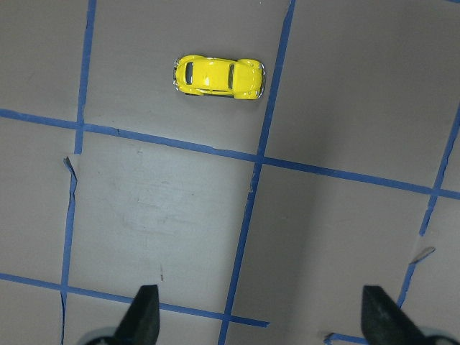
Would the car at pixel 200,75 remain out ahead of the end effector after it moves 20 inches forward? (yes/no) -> No.
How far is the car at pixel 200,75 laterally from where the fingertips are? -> 5.0 centimeters to the left.
